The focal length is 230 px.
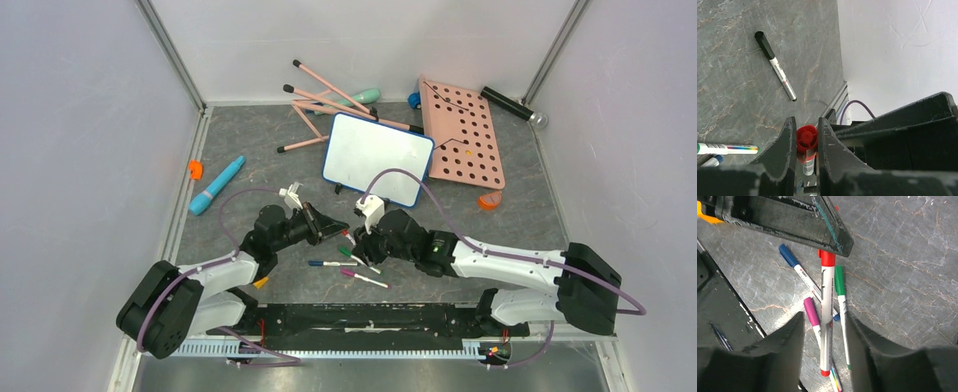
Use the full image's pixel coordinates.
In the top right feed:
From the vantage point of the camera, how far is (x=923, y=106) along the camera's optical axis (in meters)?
0.191

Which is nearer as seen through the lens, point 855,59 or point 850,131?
point 850,131

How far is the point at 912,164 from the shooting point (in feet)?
0.625

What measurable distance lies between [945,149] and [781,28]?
28.3 cm

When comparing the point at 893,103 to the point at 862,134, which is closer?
the point at 862,134

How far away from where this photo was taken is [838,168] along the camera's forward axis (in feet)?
0.244

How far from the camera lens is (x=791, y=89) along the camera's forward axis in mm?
378

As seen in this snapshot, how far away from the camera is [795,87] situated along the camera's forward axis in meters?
0.415

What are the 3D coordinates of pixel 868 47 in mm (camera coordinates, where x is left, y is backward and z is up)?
(-128, -756, 160)

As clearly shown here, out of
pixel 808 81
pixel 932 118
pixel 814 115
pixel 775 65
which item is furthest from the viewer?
pixel 814 115

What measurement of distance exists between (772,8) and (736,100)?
0.154 m

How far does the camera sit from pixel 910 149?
0.193 metres

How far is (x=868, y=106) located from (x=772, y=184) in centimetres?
81.1

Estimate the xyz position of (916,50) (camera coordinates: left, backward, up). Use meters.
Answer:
(-0.271, -0.724, 0.144)

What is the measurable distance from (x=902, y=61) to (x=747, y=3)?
22.64 inches

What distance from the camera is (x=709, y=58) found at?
0.722 ft

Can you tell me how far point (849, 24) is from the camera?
740 millimetres

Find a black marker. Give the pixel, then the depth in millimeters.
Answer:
(779,70), 339 millimeters
